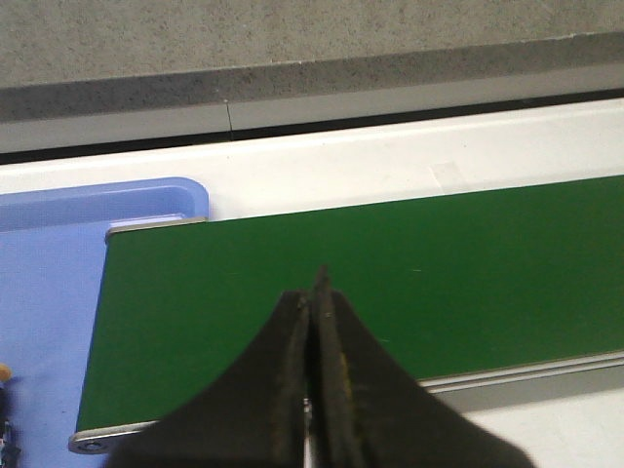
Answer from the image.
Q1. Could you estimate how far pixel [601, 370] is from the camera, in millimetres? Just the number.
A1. 365

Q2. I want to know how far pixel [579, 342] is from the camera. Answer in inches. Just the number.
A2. 12.3

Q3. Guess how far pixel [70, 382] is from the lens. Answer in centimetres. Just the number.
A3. 36.3

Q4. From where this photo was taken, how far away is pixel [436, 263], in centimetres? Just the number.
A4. 35.3

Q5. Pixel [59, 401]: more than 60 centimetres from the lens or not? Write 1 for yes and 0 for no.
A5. 0

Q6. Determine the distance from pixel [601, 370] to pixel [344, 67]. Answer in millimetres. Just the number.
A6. 355

